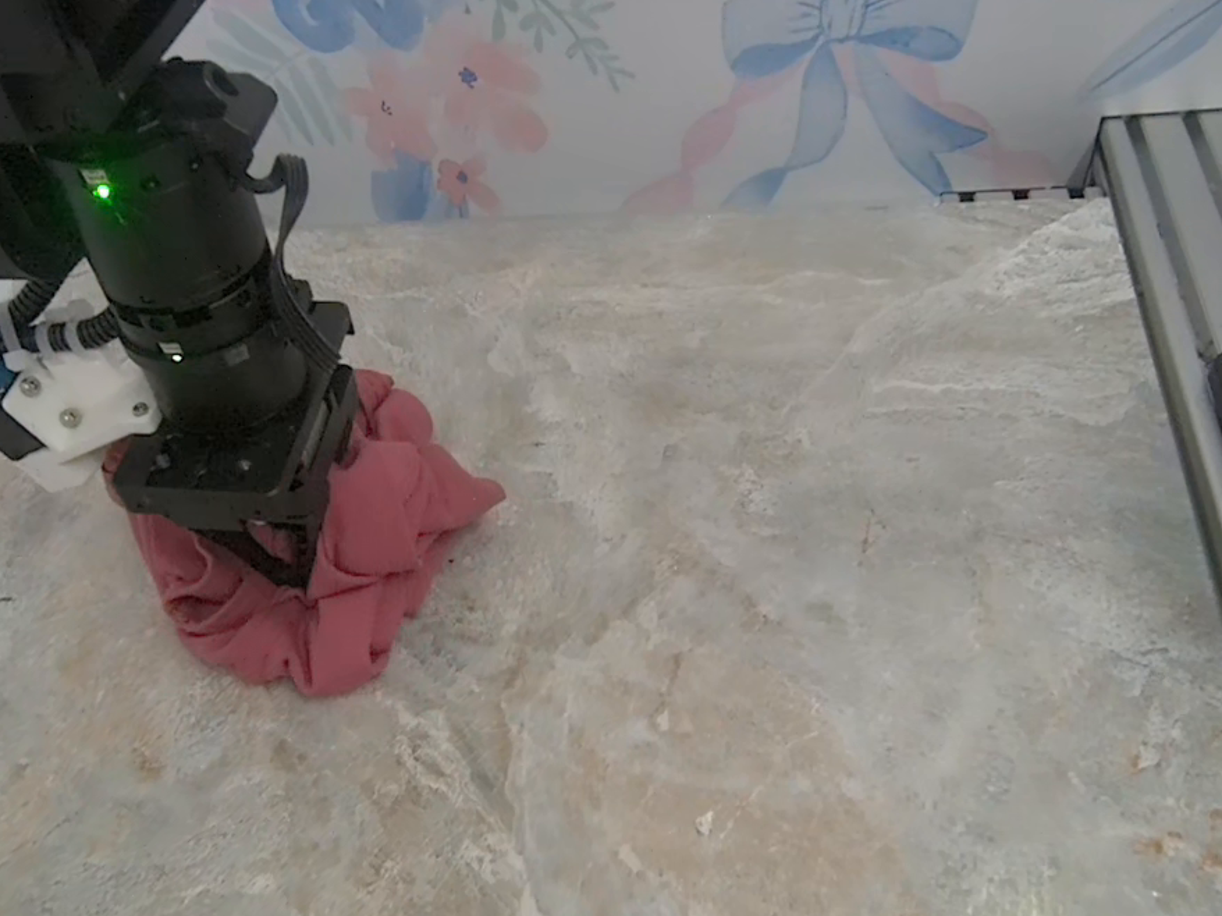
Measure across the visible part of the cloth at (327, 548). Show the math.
True size ~ 14.2 cm
Endpoints: (183, 641), (460, 464)
Size in the image = sqrt((460 - 183)**2 + (641 - 464)**2) = 329 px
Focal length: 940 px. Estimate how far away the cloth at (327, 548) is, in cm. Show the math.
Depth = focal length * true size / size in the image = 940 * 14.2 / 329 = 40.6 cm
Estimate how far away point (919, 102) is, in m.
0.57
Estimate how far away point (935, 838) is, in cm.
32.1
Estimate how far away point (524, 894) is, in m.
0.33
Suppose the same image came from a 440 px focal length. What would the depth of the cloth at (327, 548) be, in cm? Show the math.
Depth = focal length * true size / size in the image = 440 * 14.2 / 329 = 19.0 cm
